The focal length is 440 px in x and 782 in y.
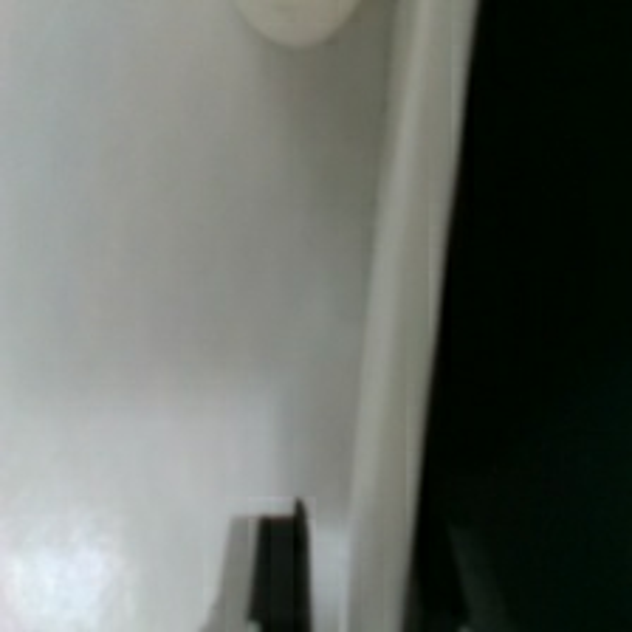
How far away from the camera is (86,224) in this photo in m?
0.098

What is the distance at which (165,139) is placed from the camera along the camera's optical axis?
0.096m

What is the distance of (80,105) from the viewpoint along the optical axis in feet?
0.310

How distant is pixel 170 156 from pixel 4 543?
0.219 feet

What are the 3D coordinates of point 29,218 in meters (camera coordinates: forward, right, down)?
(0.097, -0.063, -0.011)

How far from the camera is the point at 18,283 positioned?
0.099m

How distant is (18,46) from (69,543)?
0.064m

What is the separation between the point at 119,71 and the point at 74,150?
1.4 centimetres

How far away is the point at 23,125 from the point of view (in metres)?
0.094

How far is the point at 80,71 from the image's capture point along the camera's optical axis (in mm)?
94

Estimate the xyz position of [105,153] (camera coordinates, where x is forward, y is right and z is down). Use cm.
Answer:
(9.6, -4.6, -1.9)

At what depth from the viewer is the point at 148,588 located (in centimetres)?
10.9

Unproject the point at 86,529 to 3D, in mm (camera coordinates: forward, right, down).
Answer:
(106, -56, 29)

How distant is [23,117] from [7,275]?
0.066 ft

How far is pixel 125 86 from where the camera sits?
94 millimetres

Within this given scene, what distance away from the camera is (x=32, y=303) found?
9.9 cm
